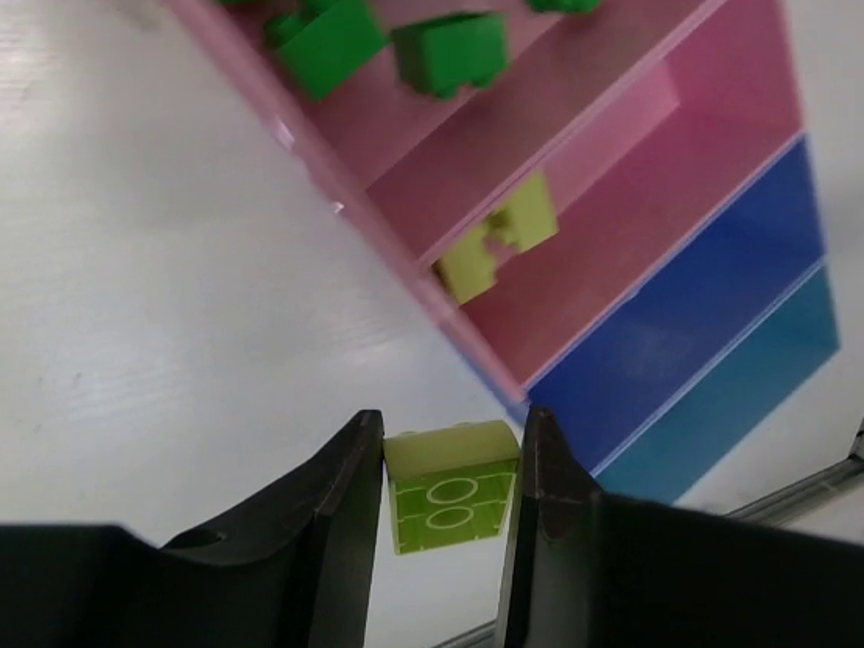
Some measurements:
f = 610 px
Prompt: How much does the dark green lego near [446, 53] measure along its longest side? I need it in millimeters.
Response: Estimated 41 millimeters.

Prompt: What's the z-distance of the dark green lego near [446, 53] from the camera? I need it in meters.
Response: Around 0.207 meters.

